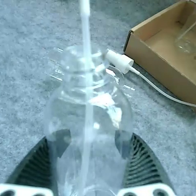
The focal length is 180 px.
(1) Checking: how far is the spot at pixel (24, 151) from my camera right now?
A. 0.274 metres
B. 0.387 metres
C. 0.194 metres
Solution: C. 0.194 metres
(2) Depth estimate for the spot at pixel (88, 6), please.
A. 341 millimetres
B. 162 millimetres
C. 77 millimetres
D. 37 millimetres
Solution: A. 341 millimetres
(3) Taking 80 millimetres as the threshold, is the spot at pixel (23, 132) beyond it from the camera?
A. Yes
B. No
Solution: A. Yes
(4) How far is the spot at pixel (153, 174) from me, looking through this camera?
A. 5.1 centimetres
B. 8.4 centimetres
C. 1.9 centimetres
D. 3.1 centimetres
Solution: B. 8.4 centimetres
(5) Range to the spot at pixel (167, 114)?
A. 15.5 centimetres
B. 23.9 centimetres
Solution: B. 23.9 centimetres
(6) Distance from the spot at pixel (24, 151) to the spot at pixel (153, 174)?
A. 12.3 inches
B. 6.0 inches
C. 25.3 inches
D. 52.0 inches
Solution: B. 6.0 inches
